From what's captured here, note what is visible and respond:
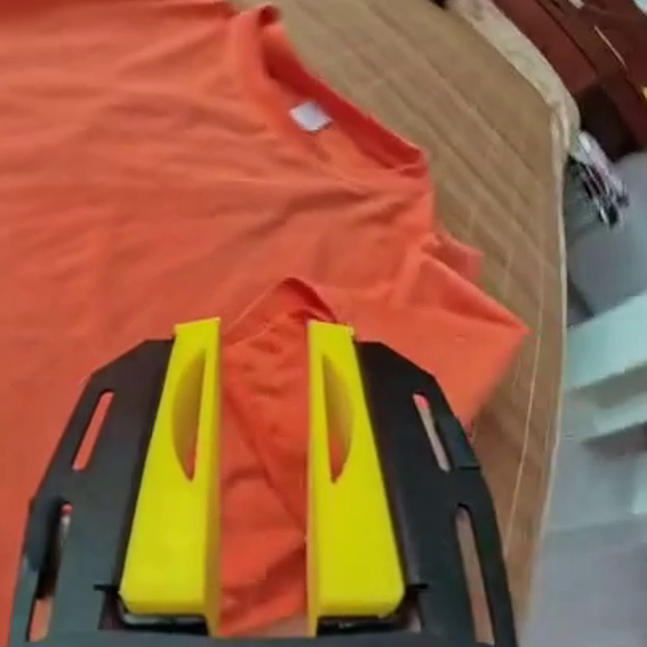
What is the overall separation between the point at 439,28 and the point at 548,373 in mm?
1067

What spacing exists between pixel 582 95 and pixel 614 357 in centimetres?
109.4

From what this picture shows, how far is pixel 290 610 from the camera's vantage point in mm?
217

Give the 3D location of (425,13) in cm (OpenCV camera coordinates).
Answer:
(30.8, -87.7, 110.4)

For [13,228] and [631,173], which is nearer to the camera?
[13,228]

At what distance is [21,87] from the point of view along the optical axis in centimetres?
25.8

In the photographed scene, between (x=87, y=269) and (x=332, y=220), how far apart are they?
0.730ft

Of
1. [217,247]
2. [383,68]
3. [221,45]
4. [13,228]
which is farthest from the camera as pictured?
[383,68]

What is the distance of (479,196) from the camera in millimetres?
642

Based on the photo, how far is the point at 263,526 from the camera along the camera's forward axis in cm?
23.4

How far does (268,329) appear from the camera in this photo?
0.298m

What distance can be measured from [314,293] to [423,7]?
1.275 meters

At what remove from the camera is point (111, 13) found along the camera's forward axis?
0.342 meters

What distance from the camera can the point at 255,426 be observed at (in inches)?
10.08

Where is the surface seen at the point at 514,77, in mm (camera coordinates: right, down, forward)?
(692, -866, 1400)

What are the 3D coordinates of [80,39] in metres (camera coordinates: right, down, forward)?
(-0.202, -0.252, 0.310)

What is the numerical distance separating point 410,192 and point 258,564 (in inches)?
15.56

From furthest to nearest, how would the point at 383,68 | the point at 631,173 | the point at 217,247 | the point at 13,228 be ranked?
the point at 631,173 > the point at 383,68 > the point at 217,247 > the point at 13,228

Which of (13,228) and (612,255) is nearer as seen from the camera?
(13,228)

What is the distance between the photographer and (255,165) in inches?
14.49

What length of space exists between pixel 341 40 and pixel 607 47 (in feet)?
5.225

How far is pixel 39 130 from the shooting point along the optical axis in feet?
0.837

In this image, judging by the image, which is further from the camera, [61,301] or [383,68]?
[383,68]
